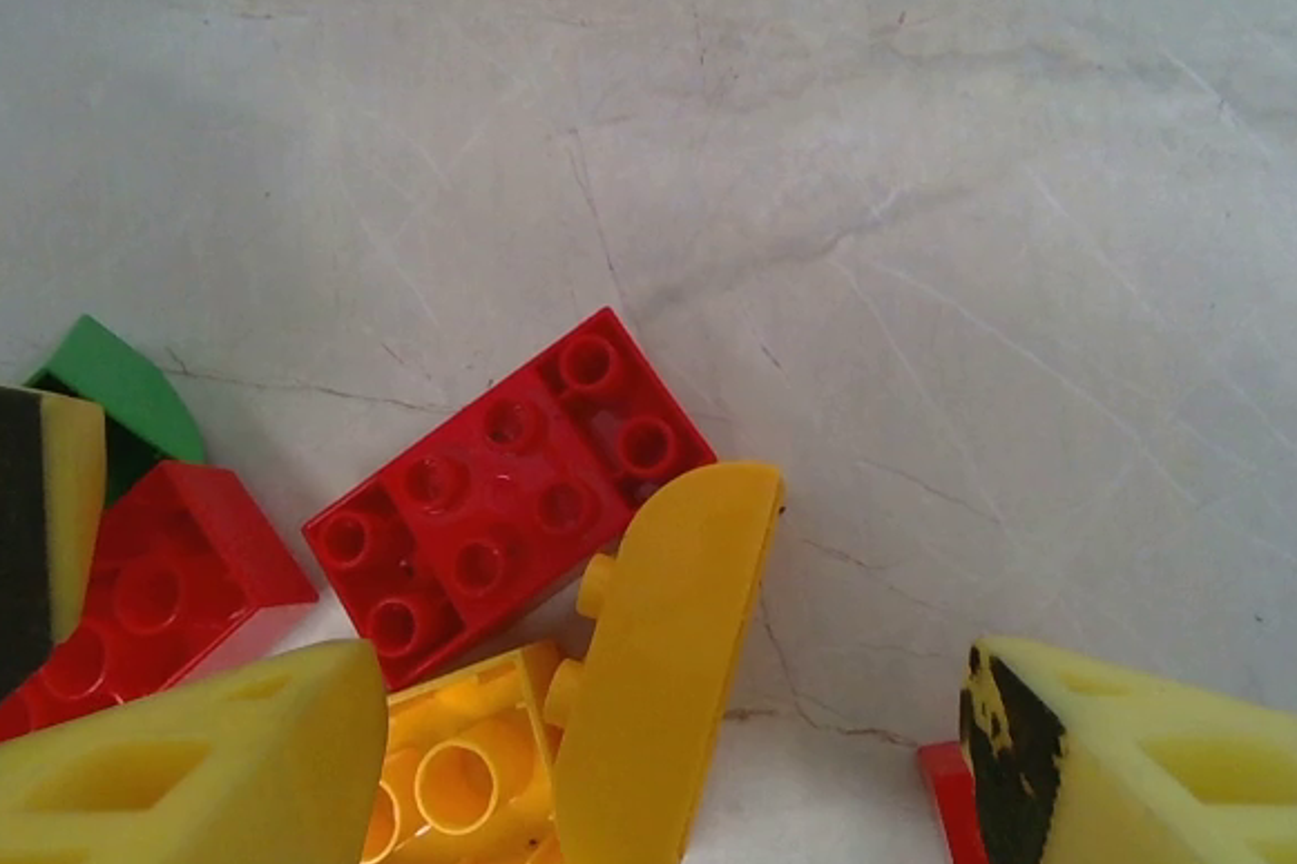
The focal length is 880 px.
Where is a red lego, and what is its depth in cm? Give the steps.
Pixel: (485, 514)
Edge pixels: (348, 613), (664, 388)
Span in the image = √((664 − 348)² + (613 − 388)²) = 388 px
Real span ≈ 6.2 cm
Depth = focal length × real span / span in the image = 880 × 6.2 / 388 = 14.1 cm
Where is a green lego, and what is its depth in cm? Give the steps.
Pixel: (94, 365)
Edge pixels: (67, 337), (152, 465)
Span in the image = √((152 − 67)² + (465 − 337)²) = 154 px
Real span ≈ 2.8 cm
Depth = focal length × real span / span in the image = 880 × 2.8 / 154 = 16.0 cm
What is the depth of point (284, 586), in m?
0.155
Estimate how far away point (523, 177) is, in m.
0.174
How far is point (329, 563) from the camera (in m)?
0.139
